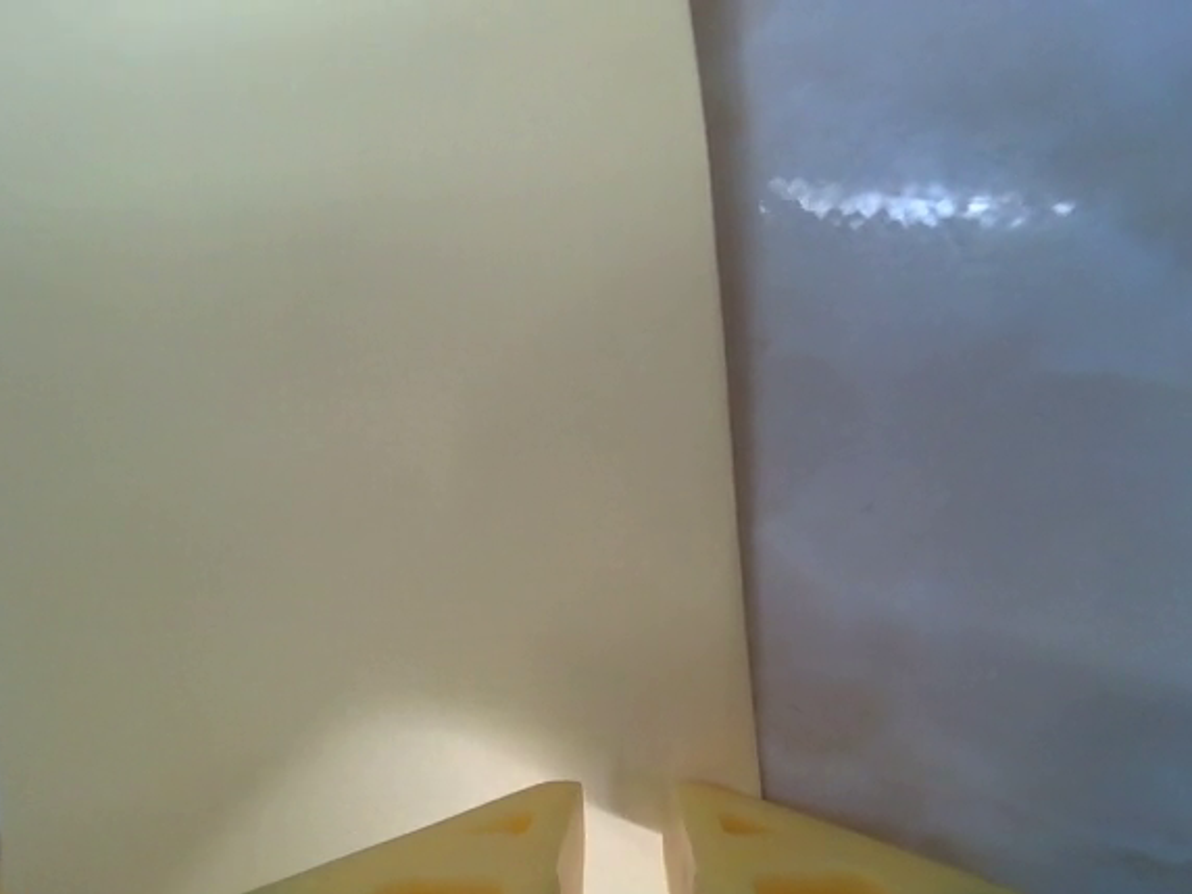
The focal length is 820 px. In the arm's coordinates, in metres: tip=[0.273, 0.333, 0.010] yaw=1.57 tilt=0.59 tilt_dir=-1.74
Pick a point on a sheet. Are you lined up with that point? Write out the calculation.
Sheet: at (357, 417)
Spot straight below the gripper: (631, 818)
Offset right in the picture ≈ -0.029 m
Offset up in the picture ≈ 0.045 m
Picture right, in the arm's axes = (cos(yaw), sin(yaw)) = (cos(1.57), sin(1.57)) = (0.001, 1.000)
Picture up, in the arm's axes = (-sin(yaw), cos(yaw)) = (-1.000, 0.001)
Move = offset right × picture right + offset up × picture up = -0.029 × (0.001, 1.000) + 0.045 × (-1.000, 0.001) = (-0.045, -0.029) m
New position = tip + move = (0.273, 0.333) + (-0.045, -0.029) = (0.228, 0.304) m
Distance to move = √((-0.045)² + (-0.029)²) = 0.054 m
Lined up (within 0.02 m)? 0.054 ≥ 0.02, so no
